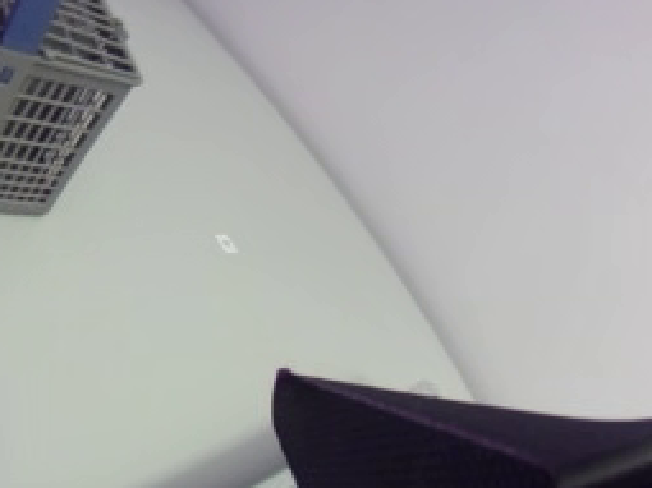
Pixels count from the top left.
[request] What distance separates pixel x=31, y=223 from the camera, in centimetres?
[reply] 32.6 centimetres
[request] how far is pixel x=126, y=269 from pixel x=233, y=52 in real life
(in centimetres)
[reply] 51.2 centimetres
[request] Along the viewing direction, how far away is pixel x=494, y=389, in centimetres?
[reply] 64.0 centimetres
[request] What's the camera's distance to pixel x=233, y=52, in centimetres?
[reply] 78.6 centimetres
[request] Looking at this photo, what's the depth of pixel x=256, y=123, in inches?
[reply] 26.5 inches
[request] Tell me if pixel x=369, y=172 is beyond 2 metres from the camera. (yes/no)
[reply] no
